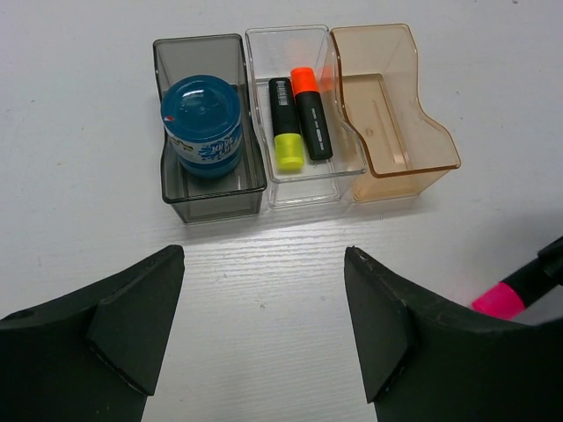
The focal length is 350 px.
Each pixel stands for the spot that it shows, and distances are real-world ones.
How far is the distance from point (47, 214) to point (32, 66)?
0.174 metres

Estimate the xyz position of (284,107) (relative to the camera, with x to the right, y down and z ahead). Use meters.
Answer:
(0.010, -0.108, 0.349)

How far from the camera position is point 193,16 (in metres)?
0.403

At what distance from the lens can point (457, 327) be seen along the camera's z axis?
6.4cm

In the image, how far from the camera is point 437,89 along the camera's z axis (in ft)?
1.291

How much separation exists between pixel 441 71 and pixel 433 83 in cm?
2.2

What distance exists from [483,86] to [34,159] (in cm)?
49.1

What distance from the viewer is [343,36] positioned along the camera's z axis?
1.103ft

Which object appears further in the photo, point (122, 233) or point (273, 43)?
point (273, 43)

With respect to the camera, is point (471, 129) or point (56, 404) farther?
point (471, 129)

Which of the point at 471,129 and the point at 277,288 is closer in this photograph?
the point at 277,288

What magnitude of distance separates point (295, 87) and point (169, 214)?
0.606ft

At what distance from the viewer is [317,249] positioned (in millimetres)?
321

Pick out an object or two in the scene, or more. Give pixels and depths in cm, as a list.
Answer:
- orange-capped highlighter [310, 114]: 34.9 cm
- yellow-capped highlighter [285, 123]: 34.3 cm
- blue roll [203, 123]: 27.5 cm

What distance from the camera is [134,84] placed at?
366 millimetres

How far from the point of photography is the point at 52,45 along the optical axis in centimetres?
37.5

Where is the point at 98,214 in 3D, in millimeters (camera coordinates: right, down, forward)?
(-164, 1, 318)

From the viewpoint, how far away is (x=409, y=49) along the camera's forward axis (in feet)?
1.099
